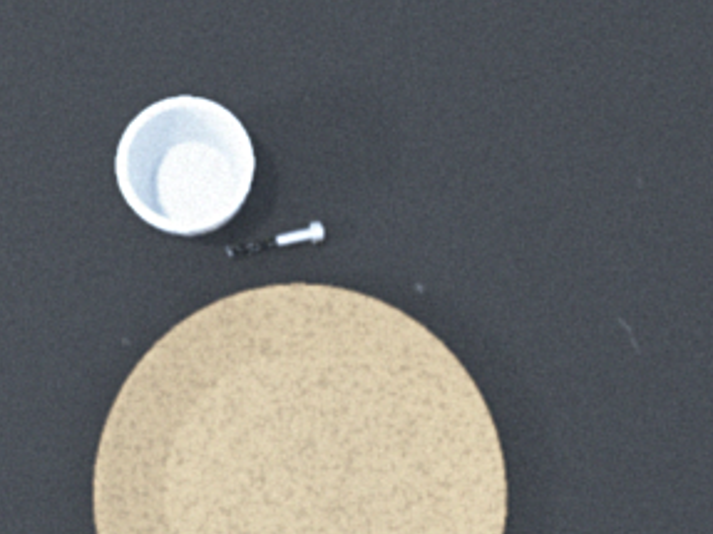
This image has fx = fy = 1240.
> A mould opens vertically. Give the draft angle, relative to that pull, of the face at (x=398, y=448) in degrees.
90
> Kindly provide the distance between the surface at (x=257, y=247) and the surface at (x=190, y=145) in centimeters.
5
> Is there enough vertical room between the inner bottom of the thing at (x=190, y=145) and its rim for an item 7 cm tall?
no
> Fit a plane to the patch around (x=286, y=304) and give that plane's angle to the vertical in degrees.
63
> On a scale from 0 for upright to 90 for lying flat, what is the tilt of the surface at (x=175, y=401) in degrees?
66
